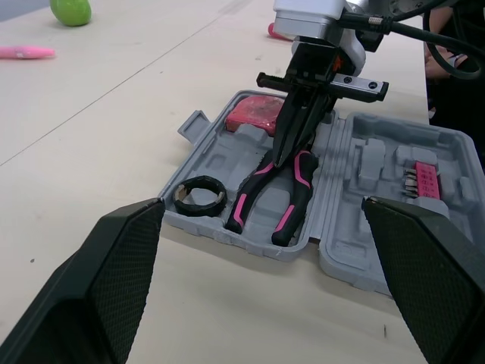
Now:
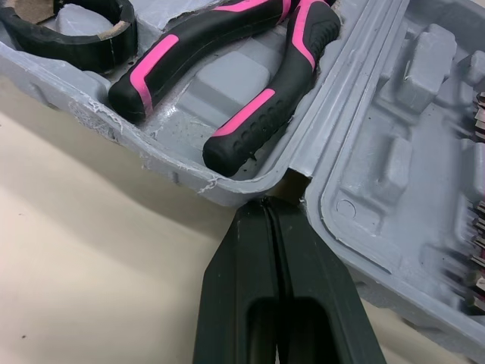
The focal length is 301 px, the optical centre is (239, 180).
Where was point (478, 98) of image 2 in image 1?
[405, 172]
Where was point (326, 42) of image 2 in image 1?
[312, 171]
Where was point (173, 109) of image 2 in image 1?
[251, 223]
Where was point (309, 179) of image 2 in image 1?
[319, 239]
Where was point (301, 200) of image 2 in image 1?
[318, 249]
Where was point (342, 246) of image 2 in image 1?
[340, 263]
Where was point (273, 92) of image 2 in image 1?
[294, 206]
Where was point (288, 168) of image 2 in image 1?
[309, 237]
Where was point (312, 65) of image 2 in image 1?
[308, 186]
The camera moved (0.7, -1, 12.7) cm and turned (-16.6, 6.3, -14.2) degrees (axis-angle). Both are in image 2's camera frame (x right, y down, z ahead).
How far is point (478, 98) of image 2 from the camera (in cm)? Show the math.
Match in image 1: (405, 172)
Lens distortion: too large to triangulate
Depth by eye ≈ 14.4 cm
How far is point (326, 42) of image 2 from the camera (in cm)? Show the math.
Match in image 1: (312, 171)
Lens distortion: small
Without the rotation = (312, 171) rotated by (16.6, -6.3, 14.2) degrees = (291, 97)
Disparity in y = 97 − 42 = 55 px
Pixels from centre = 97 − 180 = -83 px
Depth = (focal length × move down − pixels from centre × move ahead) / disparity = (301 × (-1) − (-83) × 12.7) / 55 = (-301 − (-1054.1)) / 55 = 753.1 / 55 = 13.7 cm
